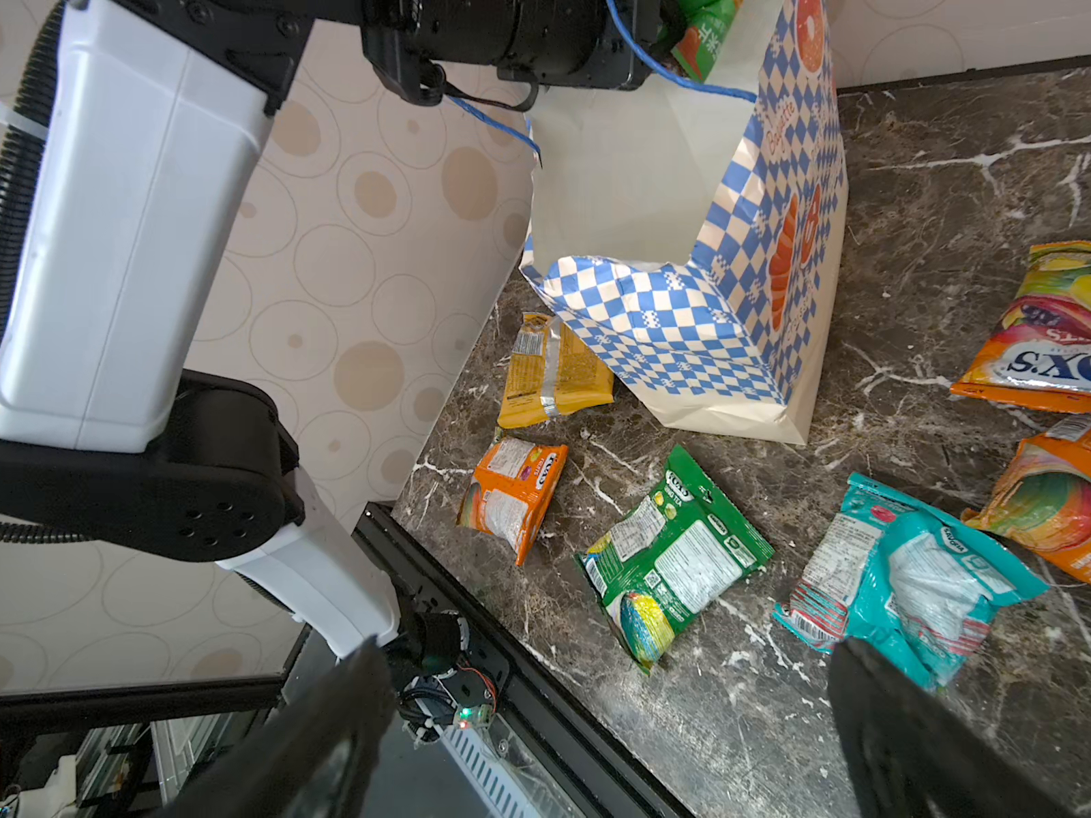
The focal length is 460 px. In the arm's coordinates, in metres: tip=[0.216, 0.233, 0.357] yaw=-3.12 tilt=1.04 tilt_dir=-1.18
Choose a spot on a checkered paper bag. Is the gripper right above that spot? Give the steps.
Checkered paper bag: at (705, 330)
Spot straight below the gripper: (844, 661)
Error right in the picture ≈ -0.013 m
Error up in the picture ≈ 0.162 m
Picture right, in the arm's axes = (cos(yaw), sin(yaw)) = (cos(-3.12), sin(-3.12)) = (-1.000, -0.022)
Picture up, in the arm's axes = (-sin(yaw), cos(yaw)) = (0.022, -1.000)
Move = error right · picture right + error up · picture up = -0.013 · (-1.000, -0.022) + 0.162 · (0.022, -1.000) = (0.017, -0.162) m
New position = tip + move = (0.216, 0.233) + (0.017, -0.162) = (0.233, 0.071) m
Length of the move = √(0.017² + (-0.162)²) = 0.163 m
Lined up (within 0.02 m)? 0.163 ≥ 0.02, so no
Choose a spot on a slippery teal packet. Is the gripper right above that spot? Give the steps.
Slippery teal packet: at (933, 589)
Spot straight below the gripper: (844, 661)
Error right in the picture ≈ 0.070 m
Error up in the picture ≈ 0.042 m
Picture right, in the arm's axes = (cos(yaw), sin(yaw)) = (cos(-3.12), sin(-3.12)) = (-1.000, -0.022)
Picture up, in the arm's axes = (-sin(yaw), cos(yaw)) = (0.022, -1.000)
Move = error right · picture right + error up · picture up = 0.070 · (-1.000, -0.022) + 0.042 · (0.022, -1.000) = (-0.069, -0.044) m
New position = tip + move = (0.216, 0.233) + (-0.069, -0.044) = (0.147, 0.189) m
Length of the move = √((-0.069)² + (-0.044)²) = 0.082 m
Lined up (within 0.02 m)? 0.082 ≥ 0.02, so no
